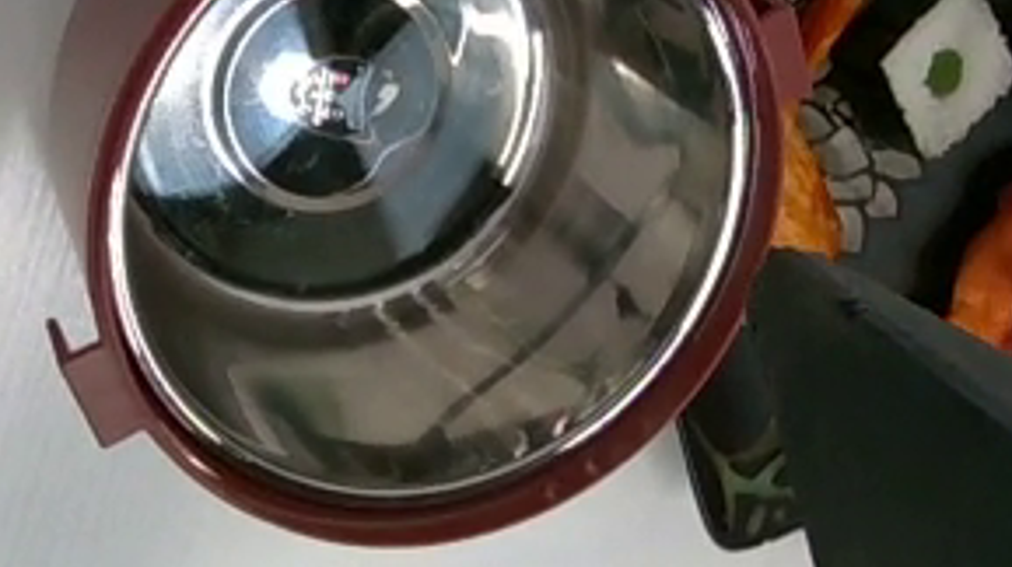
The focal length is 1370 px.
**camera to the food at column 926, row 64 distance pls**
373 millimetres.

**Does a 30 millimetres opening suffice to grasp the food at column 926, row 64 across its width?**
No.

